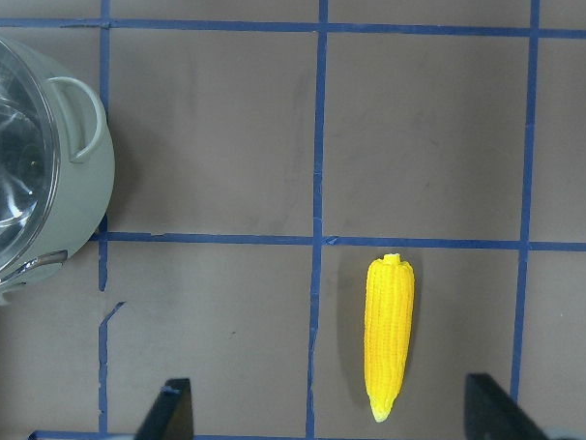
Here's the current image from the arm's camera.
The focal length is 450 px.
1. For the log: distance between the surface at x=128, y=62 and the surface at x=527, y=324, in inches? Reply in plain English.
Taking depth into account, the surface at x=128, y=62 and the surface at x=527, y=324 are 21.3 inches apart.
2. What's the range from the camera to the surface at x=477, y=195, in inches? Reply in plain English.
The distance from the camera to the surface at x=477, y=195 is 20.0 inches.
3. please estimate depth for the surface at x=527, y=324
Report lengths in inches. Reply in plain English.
Measured from the camera, the surface at x=527, y=324 is 20.2 inches away.
